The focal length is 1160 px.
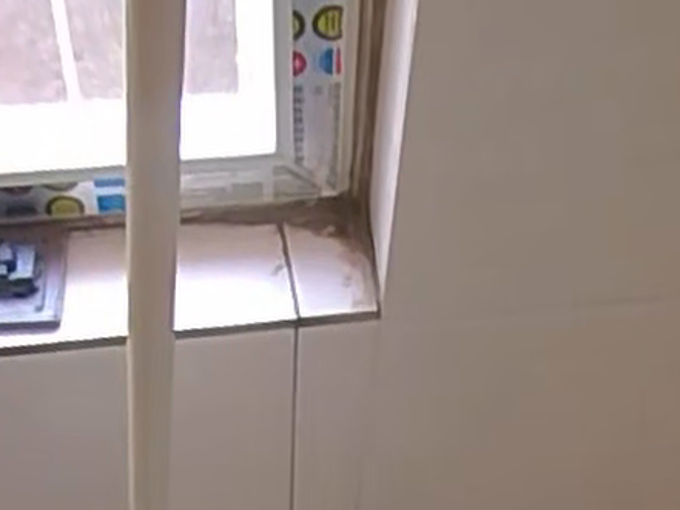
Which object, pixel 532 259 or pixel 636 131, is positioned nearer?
pixel 636 131

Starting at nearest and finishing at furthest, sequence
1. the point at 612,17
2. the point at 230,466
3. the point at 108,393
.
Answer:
the point at 612,17 < the point at 108,393 < the point at 230,466

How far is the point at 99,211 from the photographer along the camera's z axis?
0.818 meters

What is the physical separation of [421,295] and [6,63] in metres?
0.309

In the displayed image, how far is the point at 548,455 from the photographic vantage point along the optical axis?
39.27 inches

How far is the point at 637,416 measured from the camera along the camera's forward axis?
3.152 ft

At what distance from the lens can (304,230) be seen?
84.6 cm

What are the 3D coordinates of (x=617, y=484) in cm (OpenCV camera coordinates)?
(25.2, 20.9, 104.1)

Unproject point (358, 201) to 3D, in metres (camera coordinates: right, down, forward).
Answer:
(0.014, -0.039, 0.838)

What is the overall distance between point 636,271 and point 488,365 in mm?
140

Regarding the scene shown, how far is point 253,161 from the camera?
81.0 centimetres

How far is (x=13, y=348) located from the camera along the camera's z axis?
77.9 centimetres

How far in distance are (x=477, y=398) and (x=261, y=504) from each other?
0.687 feet

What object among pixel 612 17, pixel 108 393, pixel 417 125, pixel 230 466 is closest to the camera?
pixel 612 17

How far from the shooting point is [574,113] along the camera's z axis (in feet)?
2.215

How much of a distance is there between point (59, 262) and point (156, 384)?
9.25 inches

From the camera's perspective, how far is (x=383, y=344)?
824mm

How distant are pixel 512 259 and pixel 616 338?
155mm

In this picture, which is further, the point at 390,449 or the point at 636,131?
the point at 390,449

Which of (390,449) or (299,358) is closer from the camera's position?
(299,358)

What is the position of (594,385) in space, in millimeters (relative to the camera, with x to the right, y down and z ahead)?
(205, 106, 926)

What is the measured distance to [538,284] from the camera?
789 millimetres

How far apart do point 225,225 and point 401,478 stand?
278mm
